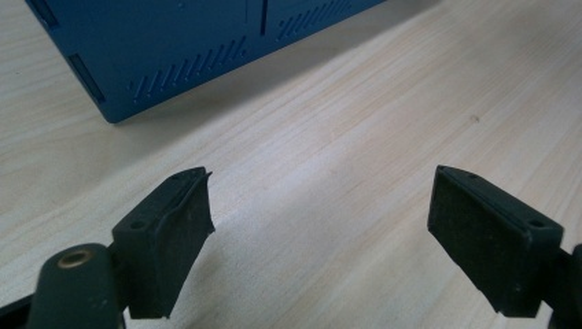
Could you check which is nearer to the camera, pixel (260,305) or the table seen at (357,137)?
pixel (260,305)
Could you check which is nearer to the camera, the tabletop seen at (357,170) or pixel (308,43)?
the tabletop seen at (357,170)
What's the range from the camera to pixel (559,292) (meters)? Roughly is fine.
0.06 meters
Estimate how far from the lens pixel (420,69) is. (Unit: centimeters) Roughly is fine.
19 centimeters
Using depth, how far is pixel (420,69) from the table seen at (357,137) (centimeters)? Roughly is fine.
8 centimeters
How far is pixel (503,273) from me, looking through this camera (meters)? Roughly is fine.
0.07 meters
